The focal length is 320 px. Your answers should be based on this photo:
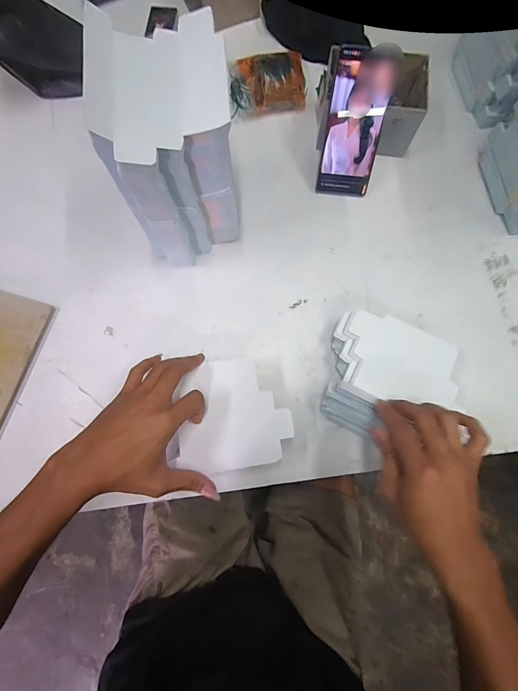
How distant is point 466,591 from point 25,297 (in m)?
0.60

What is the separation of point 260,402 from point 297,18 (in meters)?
0.65

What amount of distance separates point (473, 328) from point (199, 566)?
0.49 m

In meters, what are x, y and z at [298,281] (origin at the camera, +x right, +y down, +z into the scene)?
(0.057, -0.092, 0.464)

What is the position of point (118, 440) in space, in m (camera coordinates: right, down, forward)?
(-0.133, 0.089, 0.304)

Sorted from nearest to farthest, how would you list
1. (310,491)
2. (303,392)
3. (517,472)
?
(303,392)
(310,491)
(517,472)

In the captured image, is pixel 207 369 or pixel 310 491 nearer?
pixel 207 369

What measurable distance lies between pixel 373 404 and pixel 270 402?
11.4cm

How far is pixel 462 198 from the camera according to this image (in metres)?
0.49

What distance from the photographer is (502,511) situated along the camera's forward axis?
1.05 metres

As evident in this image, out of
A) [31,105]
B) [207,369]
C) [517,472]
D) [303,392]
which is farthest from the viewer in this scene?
[517,472]

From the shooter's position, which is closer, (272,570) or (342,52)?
(342,52)

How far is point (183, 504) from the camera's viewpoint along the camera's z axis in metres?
0.46

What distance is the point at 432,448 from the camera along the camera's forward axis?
0.948 ft

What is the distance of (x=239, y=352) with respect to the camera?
44.2 cm

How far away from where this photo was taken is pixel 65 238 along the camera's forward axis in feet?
1.59

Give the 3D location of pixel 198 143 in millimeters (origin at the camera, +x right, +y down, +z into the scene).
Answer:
(-57, -192, 305)

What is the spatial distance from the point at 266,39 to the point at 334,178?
0.32 metres

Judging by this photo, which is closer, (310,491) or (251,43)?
(310,491)

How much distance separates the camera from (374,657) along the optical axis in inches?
37.51

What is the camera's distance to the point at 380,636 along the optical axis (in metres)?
0.95

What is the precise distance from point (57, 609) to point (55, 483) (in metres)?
1.06

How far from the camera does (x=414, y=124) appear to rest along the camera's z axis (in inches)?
17.80
